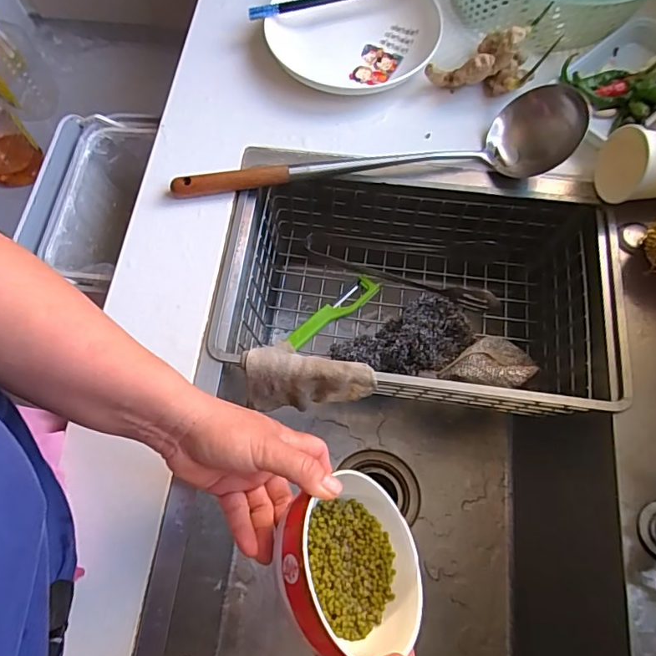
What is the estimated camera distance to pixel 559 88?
0.513m

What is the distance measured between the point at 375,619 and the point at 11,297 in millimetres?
330

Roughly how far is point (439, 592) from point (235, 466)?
392mm

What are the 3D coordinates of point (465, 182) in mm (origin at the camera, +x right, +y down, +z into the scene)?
(145, -157, 539)

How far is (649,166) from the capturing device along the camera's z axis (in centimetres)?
48.0

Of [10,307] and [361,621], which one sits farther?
[361,621]

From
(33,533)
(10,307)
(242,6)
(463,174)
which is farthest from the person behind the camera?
(242,6)

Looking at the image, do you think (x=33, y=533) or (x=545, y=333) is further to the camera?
(x=545, y=333)

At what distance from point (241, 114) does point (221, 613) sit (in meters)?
0.574

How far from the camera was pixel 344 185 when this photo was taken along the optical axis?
538 mm

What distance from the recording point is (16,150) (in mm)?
1446

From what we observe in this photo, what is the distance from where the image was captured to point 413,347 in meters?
0.529

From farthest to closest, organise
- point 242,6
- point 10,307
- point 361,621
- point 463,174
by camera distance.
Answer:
point 242,6, point 463,174, point 361,621, point 10,307

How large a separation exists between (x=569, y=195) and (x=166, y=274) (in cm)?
42.5

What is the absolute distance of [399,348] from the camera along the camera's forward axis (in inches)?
20.73

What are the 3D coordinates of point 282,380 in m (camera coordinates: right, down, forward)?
(-0.044, 0.048, 0.453)

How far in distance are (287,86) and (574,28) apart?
0.321 meters

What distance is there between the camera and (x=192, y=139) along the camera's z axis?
1.792ft

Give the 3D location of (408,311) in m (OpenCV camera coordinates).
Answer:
(0.086, -0.019, 0.546)

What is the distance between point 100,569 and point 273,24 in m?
0.598

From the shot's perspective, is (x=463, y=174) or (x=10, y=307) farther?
(x=463, y=174)

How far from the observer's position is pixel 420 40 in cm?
59.4

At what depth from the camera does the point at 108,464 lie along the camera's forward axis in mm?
411
